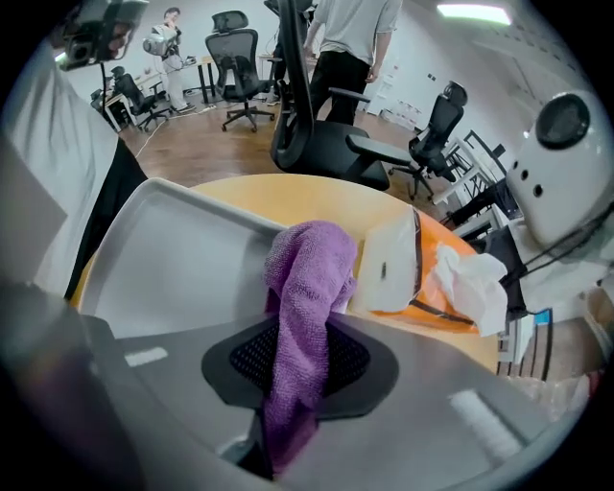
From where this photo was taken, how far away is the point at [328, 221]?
7.0 inches
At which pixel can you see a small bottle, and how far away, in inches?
small bottle not found
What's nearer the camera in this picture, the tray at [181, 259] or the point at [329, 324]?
the point at [329, 324]
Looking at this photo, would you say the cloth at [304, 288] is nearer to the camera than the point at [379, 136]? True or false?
true
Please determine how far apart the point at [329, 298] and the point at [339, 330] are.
0.9 inches
